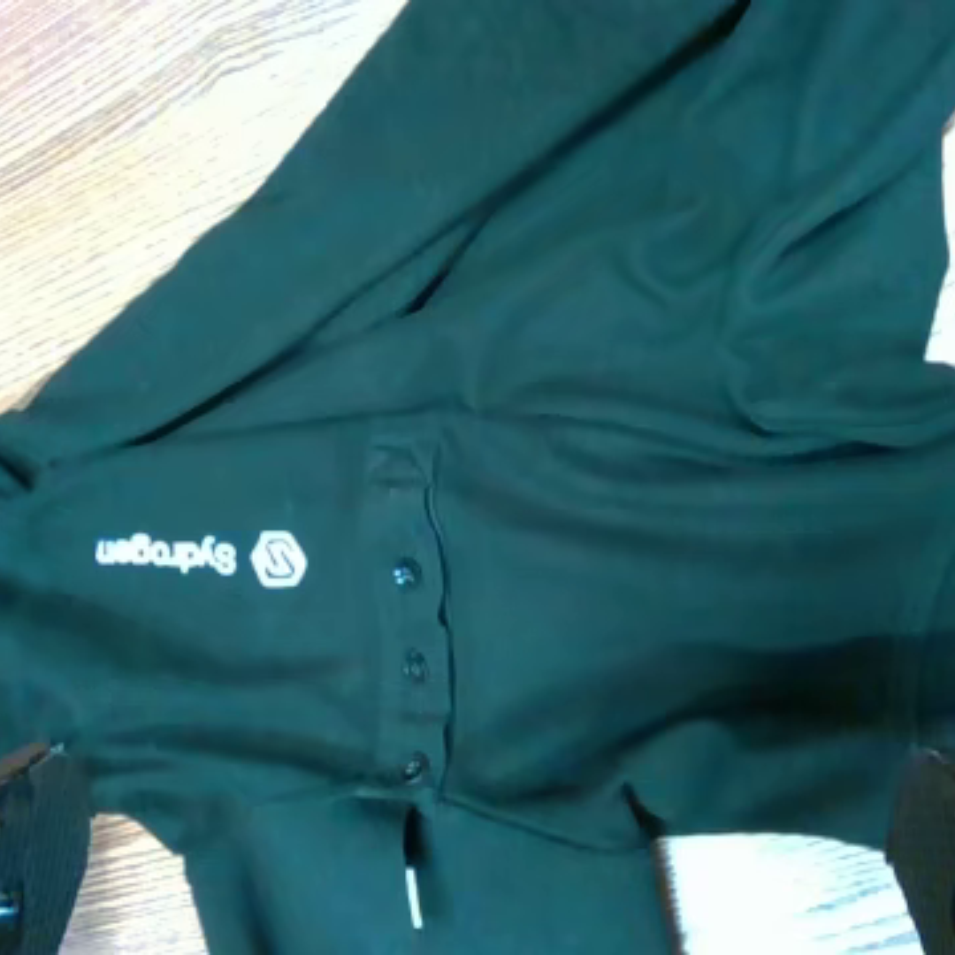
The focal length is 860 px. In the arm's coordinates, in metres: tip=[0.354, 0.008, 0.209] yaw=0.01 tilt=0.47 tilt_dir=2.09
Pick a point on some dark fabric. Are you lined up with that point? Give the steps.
Dark fabric: pixel (717, 561)
Where the gripper would land: (637, 564)
Error right in the image ≈ 0.027 m
Error up in the image ≈ 0.003 m
Image right, in the arm's axes = (cos(yaw), sin(yaw)) = (cos(0.01), sin(0.01)) = (1.000, 0.010)
Image up, in the arm's axes = (-sin(yaw), cos(yaw)) = (-0.010, 1.000)
Move = error right * image right + error up * image up = 0.027 * (1.000, 0.010) + 0.003 * (-0.010, 1.000) = (0.027, 0.003) m
New position = tip + move = (0.354, 0.008) + (0.027, 0.003) = (0.381, 0.011) m
Length of the move = sqrt(0.027^2 + 0.003^2) = 0.027 m
Lined up (within 0.02 m)? 0.027 >= 0.02, so no
